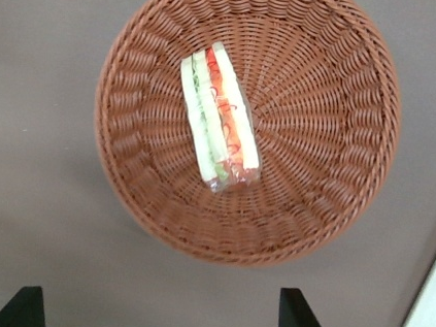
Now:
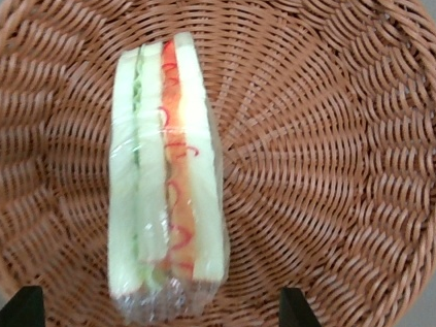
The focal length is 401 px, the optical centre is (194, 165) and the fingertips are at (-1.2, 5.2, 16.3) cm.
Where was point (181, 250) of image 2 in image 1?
[235, 154]
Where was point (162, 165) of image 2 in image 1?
[218, 117]
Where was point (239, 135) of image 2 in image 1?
[260, 99]
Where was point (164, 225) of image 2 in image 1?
[224, 145]
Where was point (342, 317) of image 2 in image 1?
[340, 203]
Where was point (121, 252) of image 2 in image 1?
[204, 160]
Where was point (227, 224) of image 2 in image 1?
[260, 154]
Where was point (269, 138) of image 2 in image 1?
[279, 98]
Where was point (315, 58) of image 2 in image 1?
[301, 43]
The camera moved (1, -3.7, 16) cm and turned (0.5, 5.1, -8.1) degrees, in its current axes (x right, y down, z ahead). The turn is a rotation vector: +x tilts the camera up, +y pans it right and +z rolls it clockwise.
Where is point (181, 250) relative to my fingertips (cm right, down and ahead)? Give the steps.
In image 1: (235, 154)
Lens distortion: small
Corrected for the turn = (235, 154) rotated by (-0.5, -5.1, 8.1) degrees = (200, 161)
Parallax in y = 161 - 250 = -89 px
Pixels from centre = 161 - 165 = -4 px
Depth = (focal length * move down - pixels from centre * move ahead) / parallax = (401 * (-3.7) - (-4) * 16) / (-89) = (-1483.7 - (-64)) / (-89) = -1419.7 / (-89) = 16.0 cm
Right of the camera = (x - centre x) * depth / focal length = (181 - 194) * 16.0 / 401 = -0.5 cm
Down from the camera = (y - centre y) * depth / focal length = (250 - 165) * 16.0 / 401 = 3.4 cm
From the fingertips = (right, down, depth) - fingertips = (-0.5, 3.4, 16.0) - (-1.2, 5.2, 16.3) = (0.7, -1.8, -0.3) cm
If I closed now, would that point be between the fingertips? no
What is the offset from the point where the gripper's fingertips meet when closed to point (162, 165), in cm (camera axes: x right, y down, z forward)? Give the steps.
In image 1: (218, 117)
Lens distortion: small
Corrected for the turn = (218, 117) rotated by (-0.5, -5.1, 8.1) degrees = (189, 122)
Parallax in y = 122 - 165 = -43 px
Pixels from centre = 122 - 165 = -43 px
Depth = (focal length * move down - pixels from centre * move ahead) / parallax = (401 * (-3.7) - (-43) * 16) / (-43) = (-1483.7 - (-688)) / (-43) = -795.7 / (-43) = 18.5 cm
Right of the camera = (x - centre x) * depth / focal length = (162 - 194) * 18.5 / 401 = -1.5 cm
Down from the camera = (y - centre y) * depth / focal length = (165 - 165) * 18.5 / 401 = 0.0 cm
From the fingertips = (right, down, depth) - fingertips = (-1.5, 0.0, 18.5) - (-1.2, 5.2, 16.3) = (-0.3, -5.2, 2.2) cm
If I closed now, would that point be between the fingertips? no
